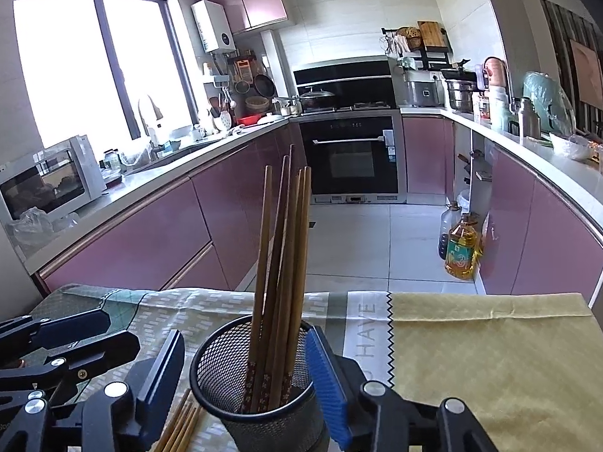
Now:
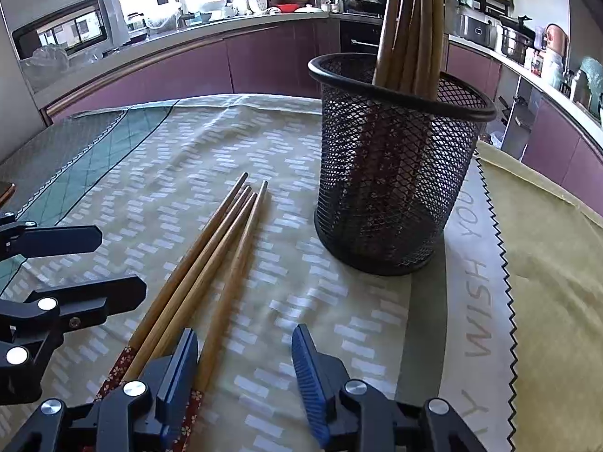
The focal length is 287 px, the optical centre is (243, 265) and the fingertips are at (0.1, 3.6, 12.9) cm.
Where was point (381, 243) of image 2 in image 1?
[268, 447]
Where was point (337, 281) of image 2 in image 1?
out of view
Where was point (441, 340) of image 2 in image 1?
out of view
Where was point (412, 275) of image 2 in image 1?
out of view
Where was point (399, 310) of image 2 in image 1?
out of view
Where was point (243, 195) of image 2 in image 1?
[186, 409]
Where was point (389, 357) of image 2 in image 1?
out of view
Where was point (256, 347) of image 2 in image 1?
out of view
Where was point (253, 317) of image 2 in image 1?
out of view
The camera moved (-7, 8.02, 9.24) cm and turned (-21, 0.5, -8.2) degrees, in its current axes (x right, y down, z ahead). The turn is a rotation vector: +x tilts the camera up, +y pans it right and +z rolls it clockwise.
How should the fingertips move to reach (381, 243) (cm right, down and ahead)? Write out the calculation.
Same point in image 1: (268, 447)
Lens distortion: too large to triangulate
Estimated depth: about 12.8 cm
Right of the camera: about 6.7 cm
Down from the camera: about -1.0 cm
Offset = (right, down, depth) - fingertips = (6.7, -1.0, 12.8) - (0.1, 3.6, 12.9) = (6.6, -4.6, -0.1) cm
Would closing now pinch that exact spot? no
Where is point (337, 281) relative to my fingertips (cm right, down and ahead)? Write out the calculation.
Same point in image 1: out of view, so can't triangulate
Estimated depth: about 14.2 cm
Right of the camera = (x - centre x) * depth / focal length = (337 - 243) * 14.2 / 287 = 4.7 cm
Down from the camera = (y - centre y) * depth / focal length = (281 - 265) * 14.2 / 287 = 0.8 cm
Offset = (right, down, depth) - fingertips = (4.7, 0.8, 14.2) - (0.1, 3.6, 12.9) = (4.6, -2.8, 1.3) cm
Would closing now pinch that exact spot? no
